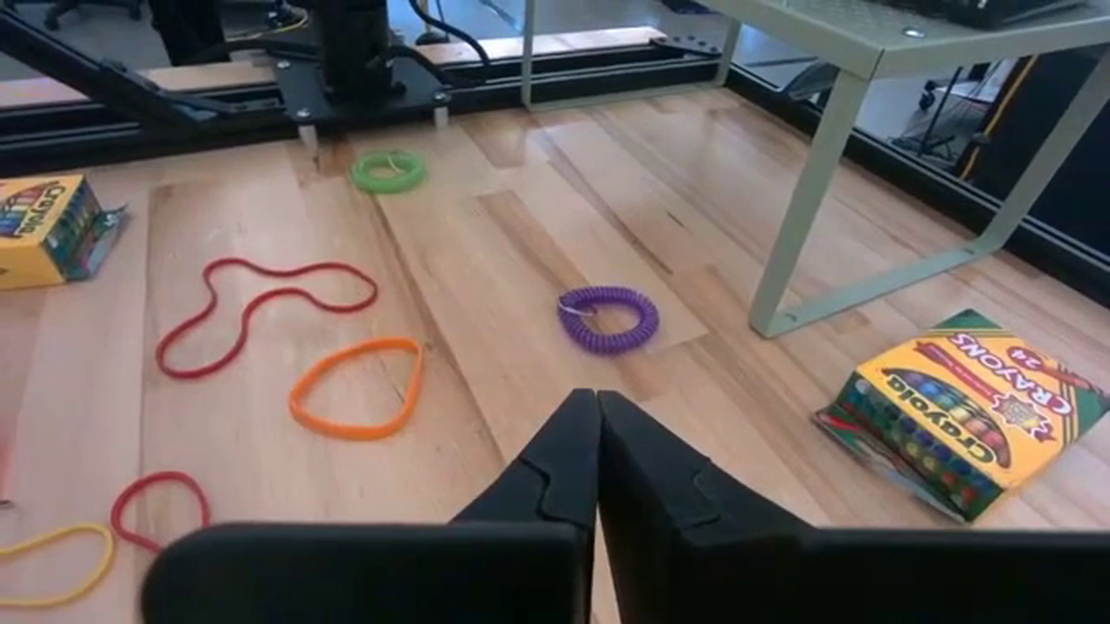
more distant of the crayon box at pixel <958, 409> / the purple coil: The purple coil.
the purple coil width estimate: 0.05 m.
